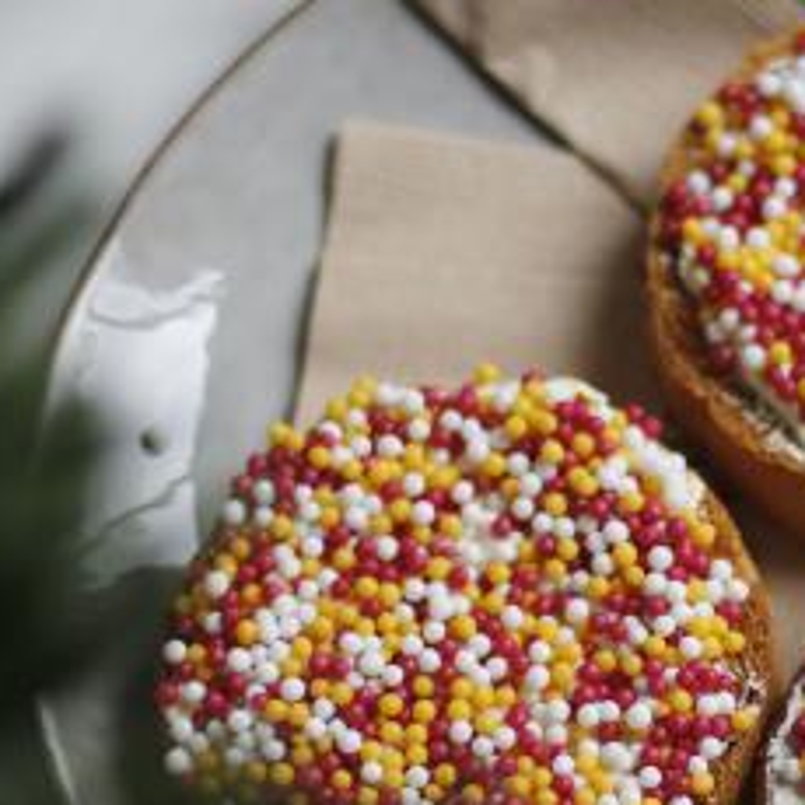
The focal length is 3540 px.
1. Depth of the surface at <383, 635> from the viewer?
54.5 cm
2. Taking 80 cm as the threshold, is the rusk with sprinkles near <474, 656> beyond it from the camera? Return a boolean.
False
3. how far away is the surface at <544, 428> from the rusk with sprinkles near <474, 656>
3.8 cm
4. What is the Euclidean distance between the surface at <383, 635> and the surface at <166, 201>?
8.7 cm
